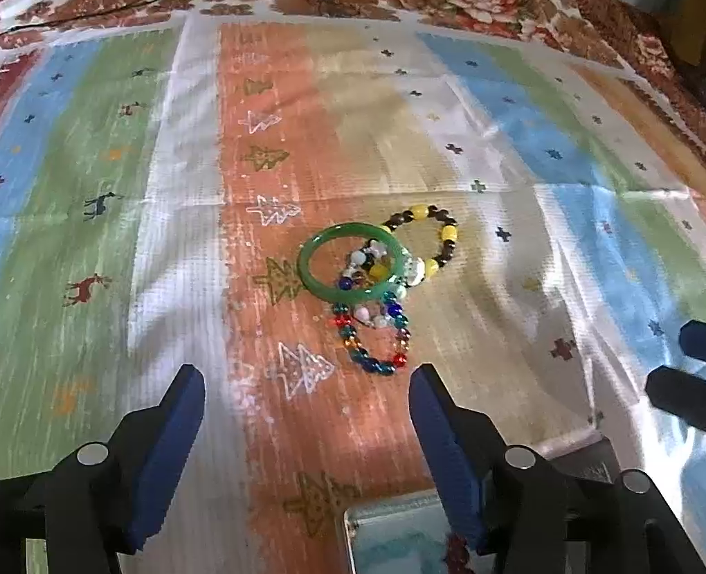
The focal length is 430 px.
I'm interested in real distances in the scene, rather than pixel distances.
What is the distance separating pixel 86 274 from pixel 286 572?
233mm

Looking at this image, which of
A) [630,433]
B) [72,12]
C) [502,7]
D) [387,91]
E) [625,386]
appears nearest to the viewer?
[630,433]

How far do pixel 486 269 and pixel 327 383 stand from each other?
0.157 metres

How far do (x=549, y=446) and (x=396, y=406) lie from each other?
0.107 metres

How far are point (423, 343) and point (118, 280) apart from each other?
0.211 m

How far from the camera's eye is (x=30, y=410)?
0.193 metres

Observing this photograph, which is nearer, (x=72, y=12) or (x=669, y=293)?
(x=669, y=293)

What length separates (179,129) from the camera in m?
0.371

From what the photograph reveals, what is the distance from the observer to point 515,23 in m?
0.744

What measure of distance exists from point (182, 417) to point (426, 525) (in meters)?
0.169

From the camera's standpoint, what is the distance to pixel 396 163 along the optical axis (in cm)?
38.2

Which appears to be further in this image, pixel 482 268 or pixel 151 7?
pixel 151 7

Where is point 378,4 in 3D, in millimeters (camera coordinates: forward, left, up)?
(664, -61, 520)

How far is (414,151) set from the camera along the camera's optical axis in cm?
39.8

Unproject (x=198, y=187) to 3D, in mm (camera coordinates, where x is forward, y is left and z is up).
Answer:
(328, 126, 82)

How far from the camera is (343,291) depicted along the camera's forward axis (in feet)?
0.924

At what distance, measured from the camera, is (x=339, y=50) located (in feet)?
1.701

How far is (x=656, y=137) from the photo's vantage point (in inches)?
23.17

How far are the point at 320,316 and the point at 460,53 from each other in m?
0.535

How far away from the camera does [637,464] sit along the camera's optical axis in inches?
8.90

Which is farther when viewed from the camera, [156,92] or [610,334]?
[156,92]

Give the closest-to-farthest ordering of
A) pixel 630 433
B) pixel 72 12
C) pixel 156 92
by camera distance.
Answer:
pixel 630 433
pixel 156 92
pixel 72 12

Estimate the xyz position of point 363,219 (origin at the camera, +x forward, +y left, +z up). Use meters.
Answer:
(0.336, -0.008, 0.054)
